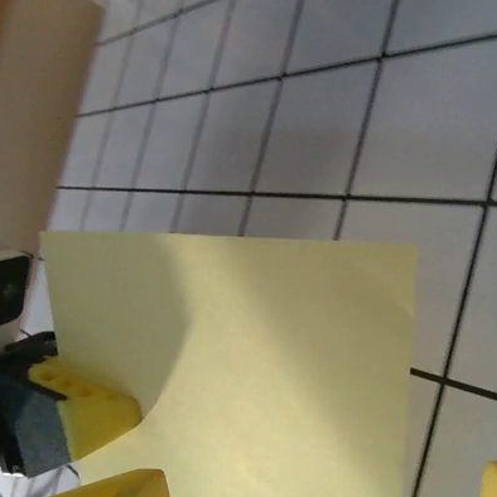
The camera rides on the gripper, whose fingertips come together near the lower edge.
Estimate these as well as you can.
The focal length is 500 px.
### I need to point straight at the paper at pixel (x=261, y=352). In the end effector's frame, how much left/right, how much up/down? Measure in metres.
left by 0.024 m, then down by 0.045 m

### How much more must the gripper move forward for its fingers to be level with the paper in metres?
0.122 m

